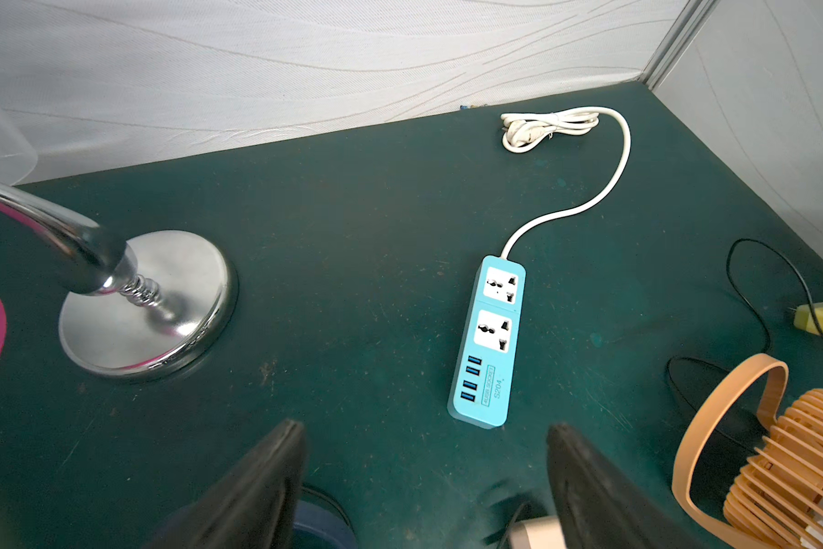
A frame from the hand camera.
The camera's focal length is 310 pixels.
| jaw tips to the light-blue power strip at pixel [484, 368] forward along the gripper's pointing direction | 15.3 cm. |
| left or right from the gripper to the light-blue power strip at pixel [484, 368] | Right. |
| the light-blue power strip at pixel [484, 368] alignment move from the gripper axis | 5.3 cm right, then 11.8 cm down. |
